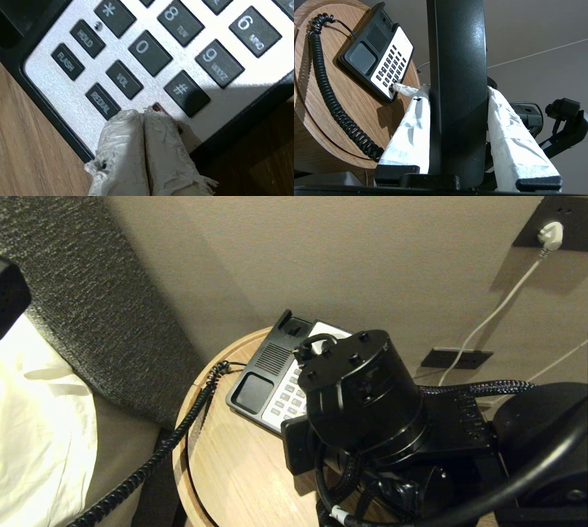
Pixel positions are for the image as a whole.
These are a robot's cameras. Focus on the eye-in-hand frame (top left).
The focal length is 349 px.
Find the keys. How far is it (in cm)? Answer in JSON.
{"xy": [180, 22], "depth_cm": 12.2}
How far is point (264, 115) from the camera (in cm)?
11.9
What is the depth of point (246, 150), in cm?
15.8
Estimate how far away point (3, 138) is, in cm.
19.0
